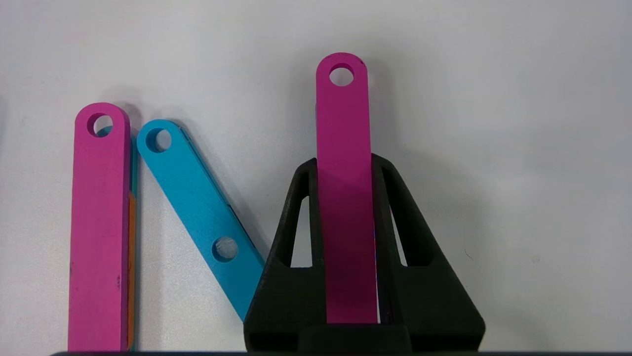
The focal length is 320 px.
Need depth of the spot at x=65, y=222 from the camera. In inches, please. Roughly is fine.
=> Estimated at 5in.
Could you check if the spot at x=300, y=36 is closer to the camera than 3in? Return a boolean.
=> False
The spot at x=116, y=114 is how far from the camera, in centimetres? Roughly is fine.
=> 12cm, roughly.
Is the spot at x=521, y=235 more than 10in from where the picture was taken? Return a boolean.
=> False
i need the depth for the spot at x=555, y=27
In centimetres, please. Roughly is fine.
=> It's about 14cm away.
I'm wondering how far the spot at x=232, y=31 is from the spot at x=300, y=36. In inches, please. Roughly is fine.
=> About 1in.
